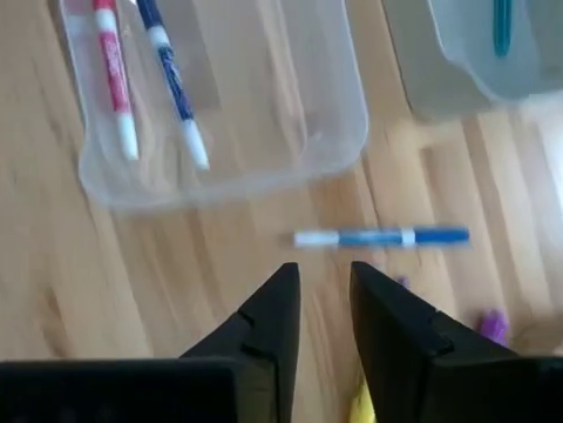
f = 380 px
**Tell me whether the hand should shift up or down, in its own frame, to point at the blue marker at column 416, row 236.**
Go down.

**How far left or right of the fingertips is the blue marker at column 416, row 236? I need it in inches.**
Maybe 3.2 inches right.

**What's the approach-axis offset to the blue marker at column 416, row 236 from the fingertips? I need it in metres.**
0.161 metres or so.

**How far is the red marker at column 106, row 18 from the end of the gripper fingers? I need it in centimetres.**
The gap is 22.0 centimetres.

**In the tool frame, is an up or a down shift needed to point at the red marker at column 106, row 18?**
Go up.

